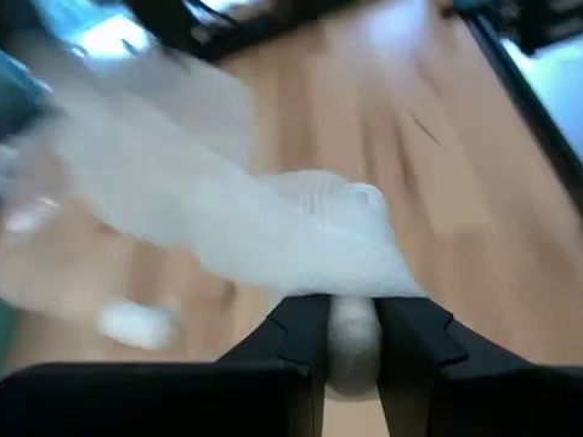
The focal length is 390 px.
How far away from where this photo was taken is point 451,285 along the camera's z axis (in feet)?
0.919

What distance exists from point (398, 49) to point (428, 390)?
462 millimetres

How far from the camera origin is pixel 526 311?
0.251 metres

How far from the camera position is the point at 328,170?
390 millimetres

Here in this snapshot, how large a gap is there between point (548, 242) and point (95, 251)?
0.459 m

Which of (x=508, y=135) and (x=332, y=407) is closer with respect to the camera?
(x=332, y=407)

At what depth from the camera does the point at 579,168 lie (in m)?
0.290

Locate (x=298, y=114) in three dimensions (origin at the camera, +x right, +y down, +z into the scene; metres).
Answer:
(0.008, -0.121, 0.459)

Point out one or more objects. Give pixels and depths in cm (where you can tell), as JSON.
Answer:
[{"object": "gauze", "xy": [213, 225]}, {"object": "bandage", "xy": [352, 346], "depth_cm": 8.0}]

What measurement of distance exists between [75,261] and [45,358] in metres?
0.116

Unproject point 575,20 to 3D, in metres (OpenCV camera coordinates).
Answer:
(0.402, -0.281, 0.543)

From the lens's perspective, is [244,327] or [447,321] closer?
[447,321]

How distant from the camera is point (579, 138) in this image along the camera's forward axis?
323mm

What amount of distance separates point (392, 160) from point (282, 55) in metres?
0.271

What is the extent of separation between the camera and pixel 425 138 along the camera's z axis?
0.364m

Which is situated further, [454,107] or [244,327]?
[454,107]

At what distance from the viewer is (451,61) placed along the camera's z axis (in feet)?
1.332

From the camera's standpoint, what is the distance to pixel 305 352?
0.062 m
